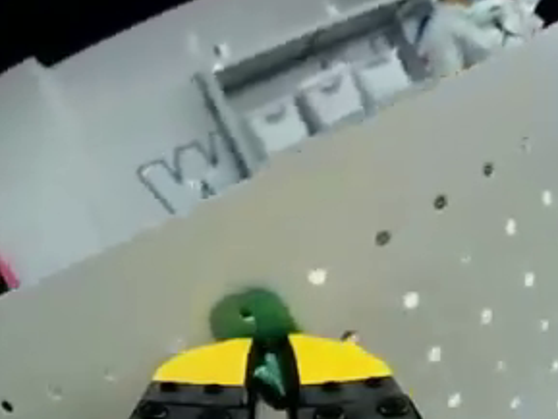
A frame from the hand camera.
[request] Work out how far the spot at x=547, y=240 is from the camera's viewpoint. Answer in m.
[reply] ~0.15 m.
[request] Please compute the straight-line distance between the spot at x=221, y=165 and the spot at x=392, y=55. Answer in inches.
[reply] ~49 in.
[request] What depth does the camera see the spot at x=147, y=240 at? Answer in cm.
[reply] ~13 cm.
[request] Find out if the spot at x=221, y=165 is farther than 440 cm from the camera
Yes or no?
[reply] No.
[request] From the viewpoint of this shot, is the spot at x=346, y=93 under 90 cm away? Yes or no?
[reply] No.
